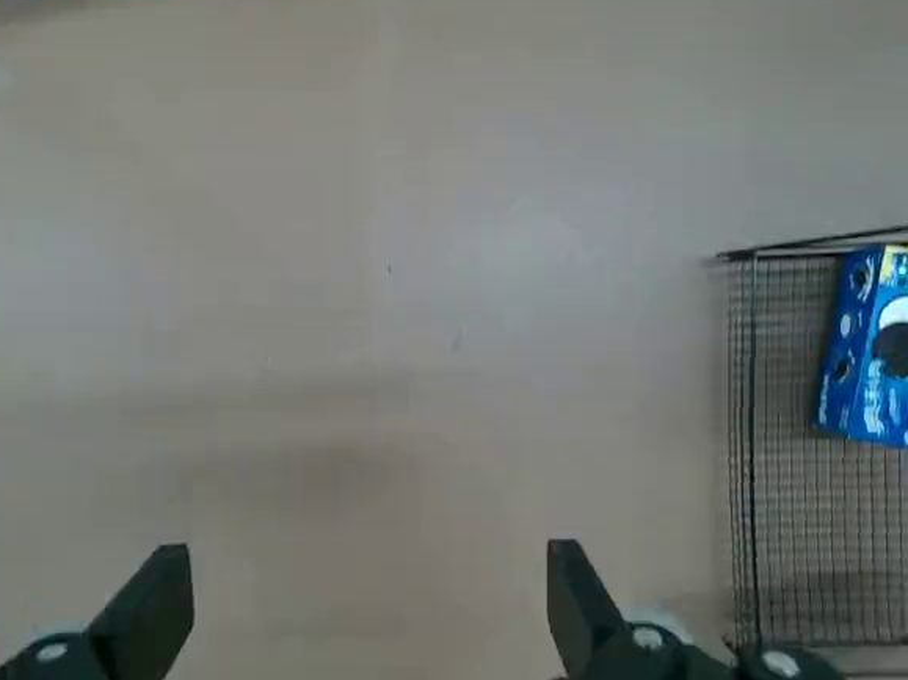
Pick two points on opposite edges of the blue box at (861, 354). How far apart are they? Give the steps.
Real size: about 17.2 cm
Edge pixels: (861, 249), (861, 439)
Size in the image = 439 - 249 = 190 px
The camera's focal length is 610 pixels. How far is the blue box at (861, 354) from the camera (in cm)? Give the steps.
Depth = focal length * real size / size in the image = 610 * 17.2 / 190 = 55.2 cm
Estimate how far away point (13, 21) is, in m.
0.612
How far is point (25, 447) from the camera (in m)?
0.632
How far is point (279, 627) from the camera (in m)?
0.630
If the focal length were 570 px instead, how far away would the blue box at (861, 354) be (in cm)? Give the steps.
Depth = focal length * real size / size in the image = 570 * 17.2 / 190 = 51.6 cm
